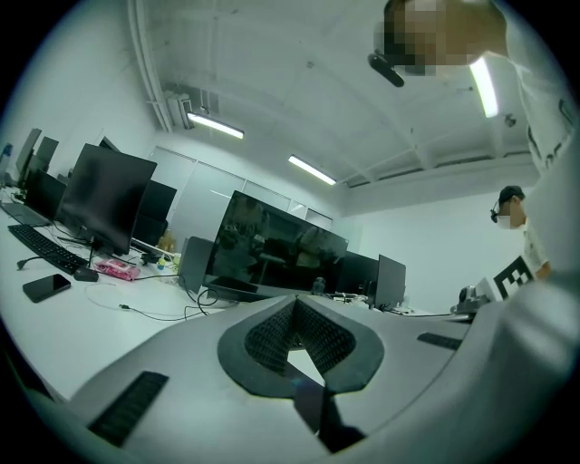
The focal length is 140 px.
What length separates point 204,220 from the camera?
2591mm

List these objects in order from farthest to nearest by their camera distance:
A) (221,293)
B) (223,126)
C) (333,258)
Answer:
(223,126) → (333,258) → (221,293)

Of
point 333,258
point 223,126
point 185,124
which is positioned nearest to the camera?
point 333,258

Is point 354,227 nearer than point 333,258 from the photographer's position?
No

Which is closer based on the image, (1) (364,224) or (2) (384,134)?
(2) (384,134)

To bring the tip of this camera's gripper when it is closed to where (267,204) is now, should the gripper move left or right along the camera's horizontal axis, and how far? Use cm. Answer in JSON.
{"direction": "left", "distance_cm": 10.1}

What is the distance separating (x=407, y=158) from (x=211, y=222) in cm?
448.9

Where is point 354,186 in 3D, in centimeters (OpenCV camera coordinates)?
(200.3, -140.6, 406.1)

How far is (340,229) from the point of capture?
3807mm

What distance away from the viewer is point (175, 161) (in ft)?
7.516

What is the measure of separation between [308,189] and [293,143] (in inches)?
50.06

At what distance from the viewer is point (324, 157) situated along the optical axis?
326.9 cm

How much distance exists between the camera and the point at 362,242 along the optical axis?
3.071 meters

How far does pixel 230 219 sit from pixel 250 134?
139.98 inches

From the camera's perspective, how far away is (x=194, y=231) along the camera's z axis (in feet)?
8.199

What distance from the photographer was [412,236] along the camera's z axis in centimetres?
210.6

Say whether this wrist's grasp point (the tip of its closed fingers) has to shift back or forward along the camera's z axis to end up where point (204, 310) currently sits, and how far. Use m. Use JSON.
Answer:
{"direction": "forward", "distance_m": 0.298}

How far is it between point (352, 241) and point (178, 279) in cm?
348.5

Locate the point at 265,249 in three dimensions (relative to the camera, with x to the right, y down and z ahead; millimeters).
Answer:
(-103, 75, 510)

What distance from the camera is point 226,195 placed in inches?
109.79

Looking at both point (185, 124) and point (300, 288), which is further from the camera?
point (185, 124)

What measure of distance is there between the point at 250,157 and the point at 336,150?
2.028m

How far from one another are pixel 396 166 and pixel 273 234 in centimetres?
370.7

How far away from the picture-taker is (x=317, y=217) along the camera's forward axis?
379.4 centimetres

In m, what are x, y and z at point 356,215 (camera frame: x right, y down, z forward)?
(1.763, -0.406, 3.543)

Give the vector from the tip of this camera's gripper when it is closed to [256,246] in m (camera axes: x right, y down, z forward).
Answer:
(-0.139, 0.010, 0.386)

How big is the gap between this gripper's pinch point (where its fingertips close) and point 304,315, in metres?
0.021
